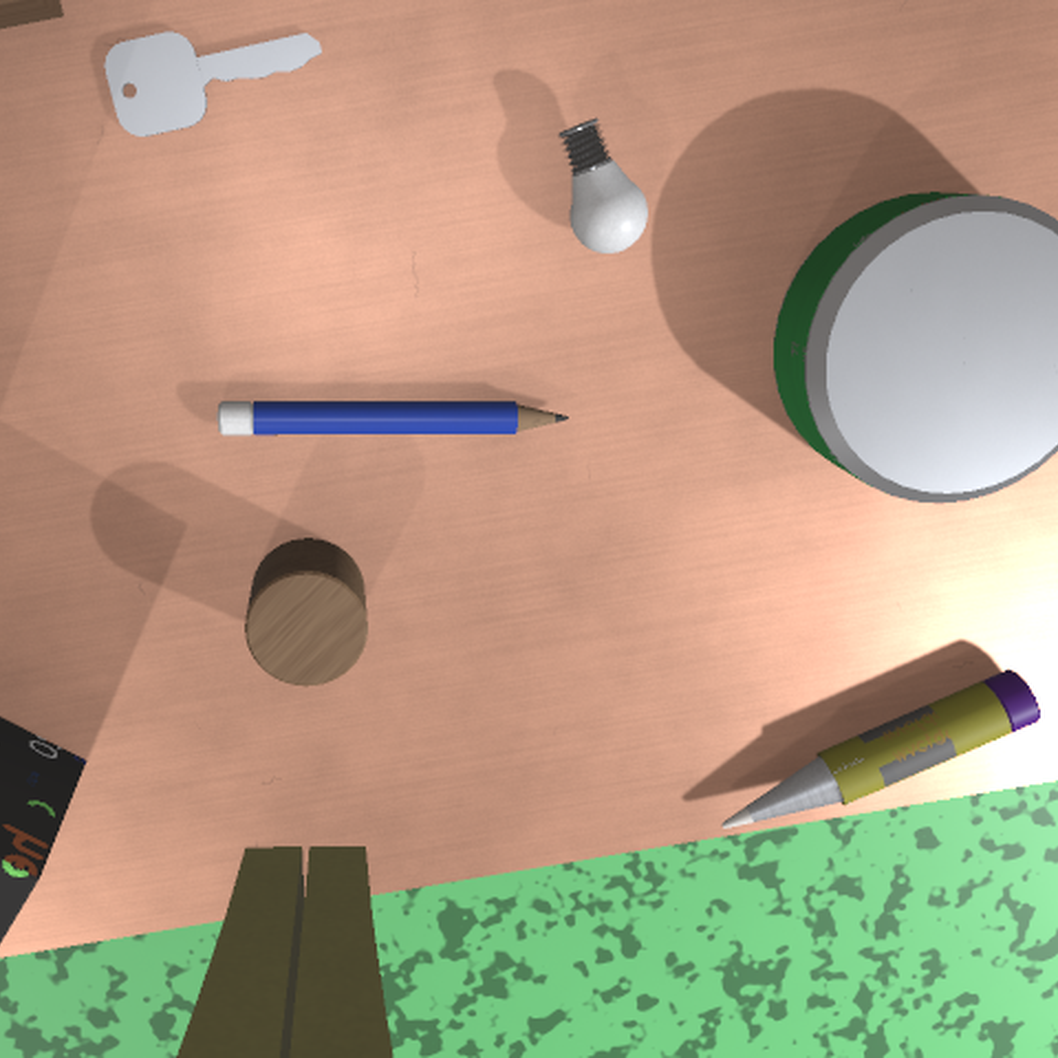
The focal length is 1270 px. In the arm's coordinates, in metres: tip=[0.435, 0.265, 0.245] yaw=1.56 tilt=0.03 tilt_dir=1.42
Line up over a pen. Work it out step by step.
Pen: pixel (380, 417)
Where the gripper would land: (321, 424)
Gap right in the image ≈ 0.017 m
Gap up in the image ≈ 0.002 m
Image right, in the arm's axes = (cos(yaw), sin(yaw)) = (cos(1.56), sin(1.56)) = (0.011, 1.000)
Image up, in the arm's axes = (-sin(yaw), cos(yaw)) = (-1.000, 0.011)
Move = gap right × image right + gap up × image up = 0.017 × (0.011, 1.000) + 0.002 × (-1.000, 0.011) = (-0.002, 0.017) m
Goal = tip + move = (0.435, 0.265) + (-0.002, 0.017) = (0.433, 0.282) m
Length of the move = √((-0.002)² + 0.017²) = 0.017 m
Lined up before moving (within 0.02 m)? 0.017 < 0.02, so yes
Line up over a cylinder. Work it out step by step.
Cylinder: pixel (307, 613)
Where the gripper would land: (321, 424)
Gap right in the image ≈ -0.004 m
Gap up in the image ≈ -0.049 m
Image right, in the arm's axes = (cos(yaw), sin(yaw)) = (cos(1.56), sin(1.56)) = (0.011, 1.000)
Image up, in the arm's axes = (-sin(yaw), cos(yaw)) = (-1.000, 0.011)
Move = gap right × image right + gap up × image up = -0.004 × (0.011, 1.000) + (-0.049) × (-1.000, 0.011) = (0.049, -0.005) m
Goal = tip + move = (0.435, 0.265) + (0.049, -0.005) = (0.484, 0.260) m
Length of the move = √(0.049² + (-0.005)²) = 0.049 m
Lined up before moving (within 0.02 m)? 0.049 ≥ 0.02, so no
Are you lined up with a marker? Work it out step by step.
Marker: pixel (902, 748)
Where the gripper would land: (321, 424)
Gap right in the image ≈ 0.180 m
Gap up in the image ≈ -0.104 m
Image right, in the arm's axes = (cos(yaw), sin(yaw)) = (cos(1.56), sin(1.56)) = (0.011, 1.000)
Image up, in the arm's axes = (-sin(yaw), cos(yaw)) = (-1.000, 0.011)
Move = gap right × image right + gap up × image up = 0.180 × (0.011, 1.000) + (-0.104) × (-1.000, 0.011) = (0.106, 0.179) m
Goal = tip + move = (0.435, 0.265) + (0.106, 0.179) = (0.541, 0.444) m
Length of the move = √(0.106² + 0.179²) = 0.208 m
Lined up (within 0.02 m)? 0.208 ≥ 0.02, so no
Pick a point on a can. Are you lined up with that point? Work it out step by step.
Can: pixel (940, 344)
Where the gripper would land: (321, 424)
Gap right in the image ≈ 0.168 m
Gap up in the image ≈ 0.025 m
Image right, in the arm's axes = (cos(yaw), sin(yaw)) = (cos(1.56), sin(1.56)) = (0.011, 1.000)
Image up, in the arm's axes = (-sin(yaw), cos(yaw)) = (-1.000, 0.011)
Move = gap right × image right + gap up × image up = 0.168 × (0.011, 1.000) + 0.025 × (-1.000, 0.011) = (-0.023, 0.168) m
Goal = tip + move = (0.435, 0.265) + (-0.023, 0.168) = (0.412, 0.433) m
Length of the move = √((-0.023)² + 0.168²) = 0.170 m
Lined up (within 0.02 m)? 0.170 ≥ 0.02, so no
